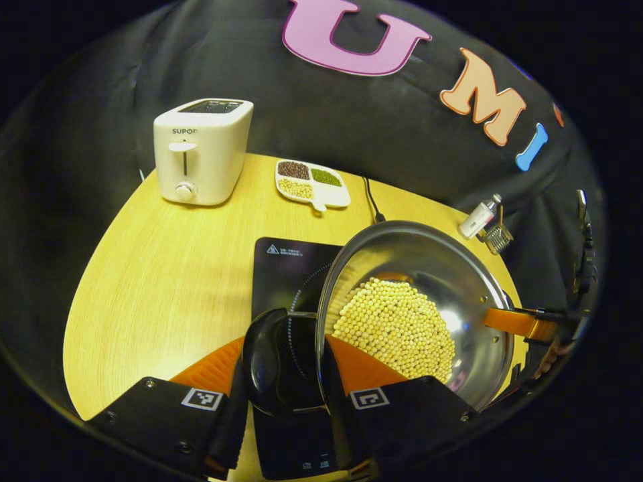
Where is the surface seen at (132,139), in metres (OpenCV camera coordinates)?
(-0.437, -0.290, 0.303)

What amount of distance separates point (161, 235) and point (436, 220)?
0.64 meters

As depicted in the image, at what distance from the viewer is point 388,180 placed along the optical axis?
0.58 meters

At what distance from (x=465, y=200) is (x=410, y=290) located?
645 mm

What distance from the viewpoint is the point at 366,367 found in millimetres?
92

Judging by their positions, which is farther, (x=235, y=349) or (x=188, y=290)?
(x=188, y=290)

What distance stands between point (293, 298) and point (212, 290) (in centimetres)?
9.7

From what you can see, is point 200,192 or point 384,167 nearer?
point 200,192

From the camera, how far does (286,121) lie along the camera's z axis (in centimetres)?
40.3

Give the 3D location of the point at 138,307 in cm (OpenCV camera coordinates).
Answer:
(-19.4, 8.3, 15.7)

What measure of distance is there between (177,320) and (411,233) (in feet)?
0.89

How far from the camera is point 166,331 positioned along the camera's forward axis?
0.16 m

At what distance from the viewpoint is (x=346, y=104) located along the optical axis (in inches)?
14.83

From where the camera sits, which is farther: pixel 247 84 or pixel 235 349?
pixel 247 84

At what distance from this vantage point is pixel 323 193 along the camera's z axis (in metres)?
0.40

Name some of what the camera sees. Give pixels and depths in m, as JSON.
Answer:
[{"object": "toaster", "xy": [203, 150], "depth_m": 0.214}, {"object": "cooktop", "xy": [287, 268], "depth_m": 0.217}, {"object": "table", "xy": [159, 268], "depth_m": 0.199}, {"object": "pot", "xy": [414, 301], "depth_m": 0.236}, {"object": "divided dish", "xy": [314, 184], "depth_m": 0.411}]

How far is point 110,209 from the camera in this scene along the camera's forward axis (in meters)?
0.36

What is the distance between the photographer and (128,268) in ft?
0.58
